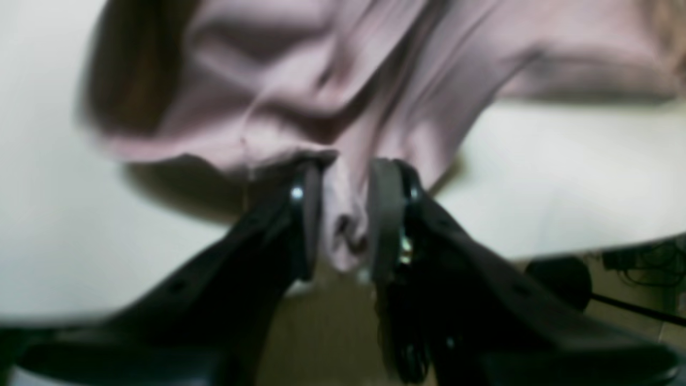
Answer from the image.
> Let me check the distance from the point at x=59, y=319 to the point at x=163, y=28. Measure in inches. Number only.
4.9
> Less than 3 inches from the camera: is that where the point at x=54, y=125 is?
no
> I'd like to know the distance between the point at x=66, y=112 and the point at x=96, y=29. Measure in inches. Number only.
1.4
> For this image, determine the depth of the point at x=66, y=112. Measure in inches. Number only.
4.6
